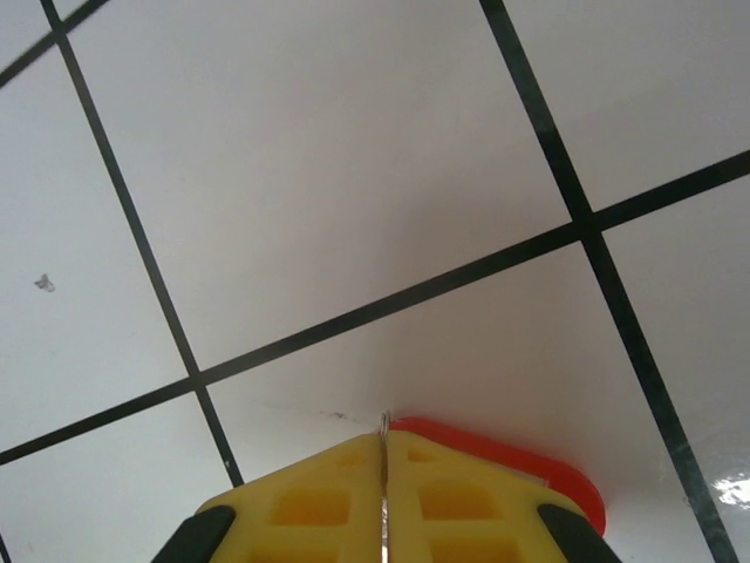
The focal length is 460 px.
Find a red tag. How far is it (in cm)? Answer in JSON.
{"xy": [516, 460], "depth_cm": 9.7}
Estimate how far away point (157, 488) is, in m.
0.128
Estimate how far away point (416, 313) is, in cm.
10.0
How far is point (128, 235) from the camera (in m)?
0.122
